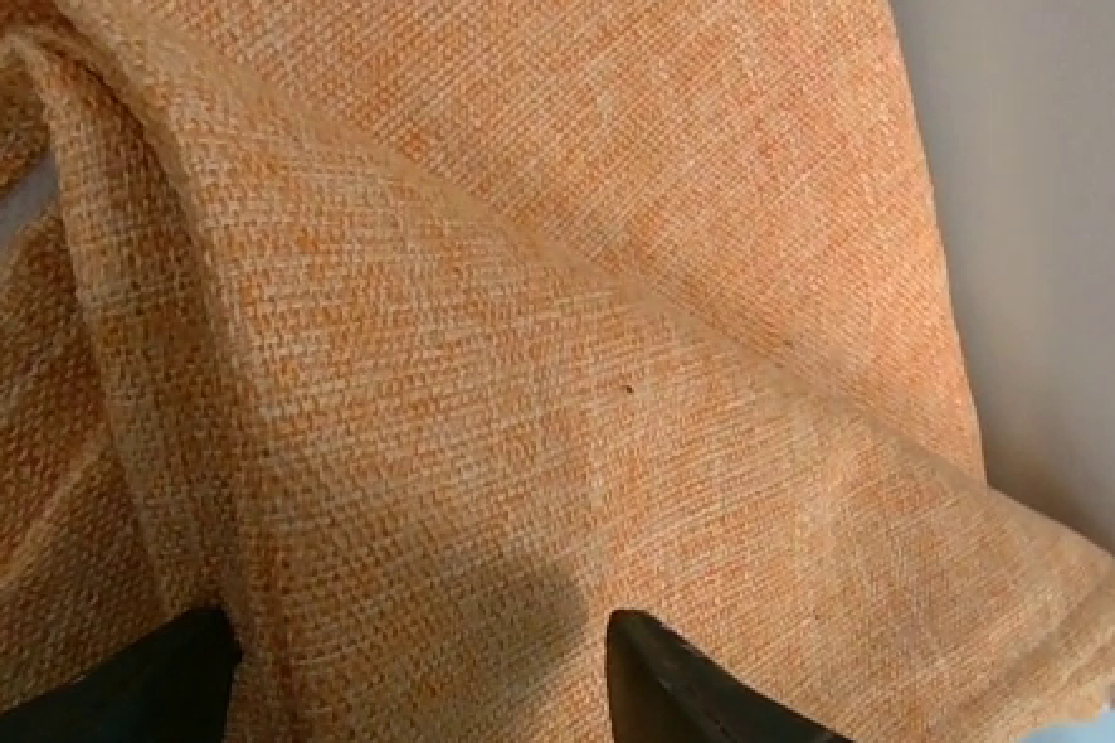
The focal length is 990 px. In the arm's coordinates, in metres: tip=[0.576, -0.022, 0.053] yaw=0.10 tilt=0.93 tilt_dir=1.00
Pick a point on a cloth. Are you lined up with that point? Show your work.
Cloth: at (489, 321)
Spot straight below the gripper: (431, 617)
Offset right in the image ≈ -0.002 m
Offset up in the image ≈ 0.043 m
Image right, in the arm's axes = (cos(yaw), sin(yaw)) = (cos(0.10), sin(0.10)) = (0.995, 0.100)
Image up, in the arm's axes = (-sin(yaw), cos(yaw)) = (-0.100, 0.995)
Move = offset right · image right + offset up · image up = -0.002 · (0.995, 0.100) + 0.043 · (-0.100, 0.995) = (-0.006, 0.043) m
Goal = tip + move = (0.576, -0.022) + (-0.006, 0.043) = (0.570, 0.021) m
Length of the move = √((-0.006)² + 0.043²) = 0.043 m
Lined up (within 0.02 m)? 0.043 ≥ 0.02, so no
